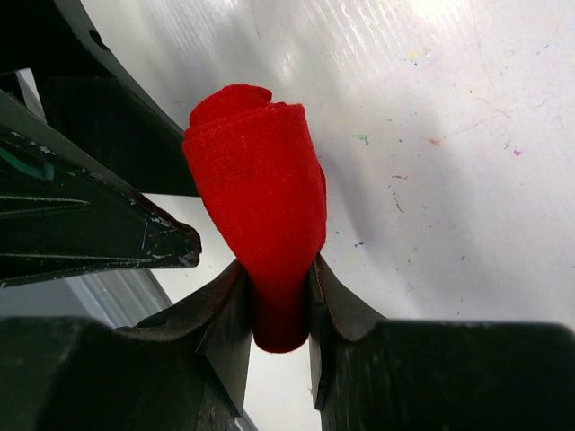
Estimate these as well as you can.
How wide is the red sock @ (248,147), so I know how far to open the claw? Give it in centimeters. That'd be about 3.8 cm.
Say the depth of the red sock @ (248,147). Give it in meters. Depth: 0.104 m.
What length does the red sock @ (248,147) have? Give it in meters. I make the red sock @ (248,147) about 0.086 m.
